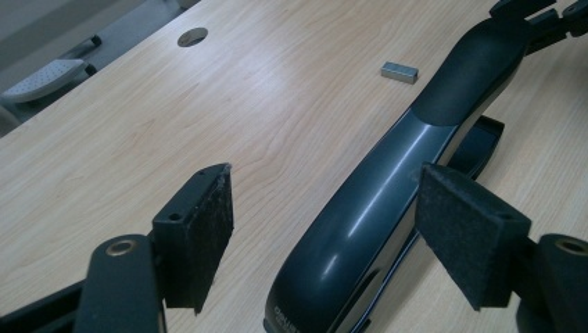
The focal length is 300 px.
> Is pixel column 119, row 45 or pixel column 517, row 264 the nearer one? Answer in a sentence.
Of pixel column 119, row 45 and pixel column 517, row 264, the lower depth value goes to pixel column 517, row 264.
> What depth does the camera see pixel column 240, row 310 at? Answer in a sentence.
In this image, the depth of pixel column 240, row 310 is roughly 21.7 centimetres.
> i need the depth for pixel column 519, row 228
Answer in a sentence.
Pixel column 519, row 228 is at a depth of 6.5 centimetres.
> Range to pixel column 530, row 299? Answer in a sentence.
From where the picture was taken, pixel column 530, row 299 is about 6.2 centimetres away.
